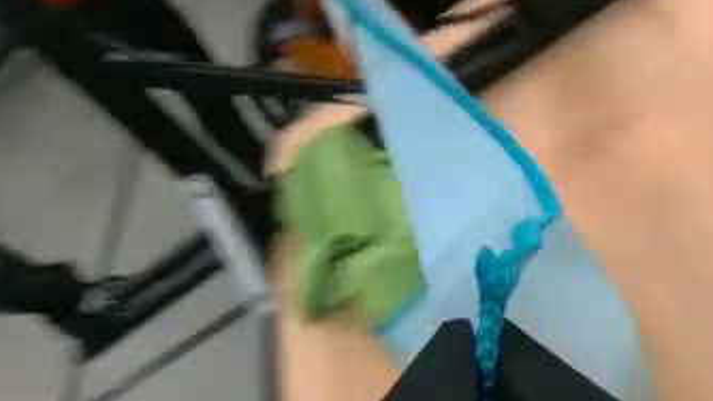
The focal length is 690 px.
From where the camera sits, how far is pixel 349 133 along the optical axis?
67.3cm

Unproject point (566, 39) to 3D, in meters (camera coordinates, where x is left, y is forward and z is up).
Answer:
(-0.200, 0.651, 0.153)

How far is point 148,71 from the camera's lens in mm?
621

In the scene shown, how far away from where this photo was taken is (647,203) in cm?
46.6

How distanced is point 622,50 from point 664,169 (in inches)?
6.27

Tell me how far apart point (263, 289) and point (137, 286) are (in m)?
0.227

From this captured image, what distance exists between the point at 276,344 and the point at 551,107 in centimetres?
32.1

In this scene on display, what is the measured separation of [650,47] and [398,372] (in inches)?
13.37

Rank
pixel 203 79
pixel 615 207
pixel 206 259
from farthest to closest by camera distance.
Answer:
pixel 206 259 → pixel 203 79 → pixel 615 207

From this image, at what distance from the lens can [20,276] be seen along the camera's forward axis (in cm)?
73.9

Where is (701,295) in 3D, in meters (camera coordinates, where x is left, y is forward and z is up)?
(-0.206, 0.396, -0.057)

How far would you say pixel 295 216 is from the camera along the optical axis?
0.662m

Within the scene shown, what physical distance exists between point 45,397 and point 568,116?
2607 millimetres

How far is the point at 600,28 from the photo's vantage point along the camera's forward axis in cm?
62.9

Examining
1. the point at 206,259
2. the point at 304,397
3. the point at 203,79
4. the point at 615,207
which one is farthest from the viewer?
the point at 206,259

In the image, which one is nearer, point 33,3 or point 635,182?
point 635,182

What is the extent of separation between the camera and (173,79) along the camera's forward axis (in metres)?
0.626

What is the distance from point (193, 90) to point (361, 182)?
0.171 m

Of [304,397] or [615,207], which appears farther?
[304,397]

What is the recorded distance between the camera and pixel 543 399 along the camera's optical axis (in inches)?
2.92

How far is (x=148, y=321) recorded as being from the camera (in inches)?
31.50

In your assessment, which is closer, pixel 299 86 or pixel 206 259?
pixel 299 86

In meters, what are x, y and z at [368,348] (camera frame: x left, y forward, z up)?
(-0.010, 0.546, -0.118)
